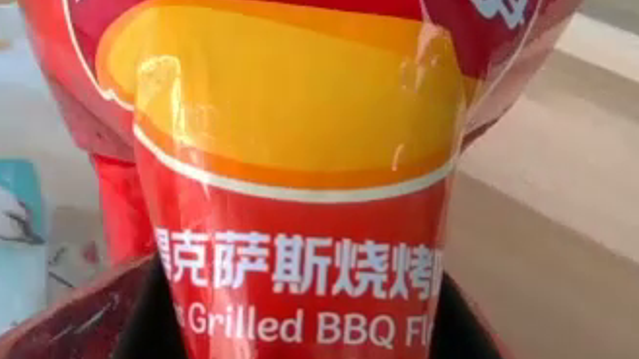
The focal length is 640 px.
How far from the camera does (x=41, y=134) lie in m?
0.340

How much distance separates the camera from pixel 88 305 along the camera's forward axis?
11.6 cm

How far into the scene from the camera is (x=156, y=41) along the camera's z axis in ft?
0.237

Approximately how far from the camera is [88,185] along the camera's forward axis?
370 mm
